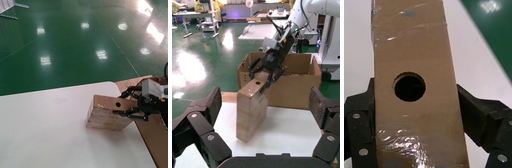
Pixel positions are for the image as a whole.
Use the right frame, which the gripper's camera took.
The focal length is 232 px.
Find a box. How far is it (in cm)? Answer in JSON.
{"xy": [411, 44], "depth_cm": 14.4}
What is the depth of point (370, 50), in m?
0.419
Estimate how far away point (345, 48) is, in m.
0.414
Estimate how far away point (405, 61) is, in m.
0.140
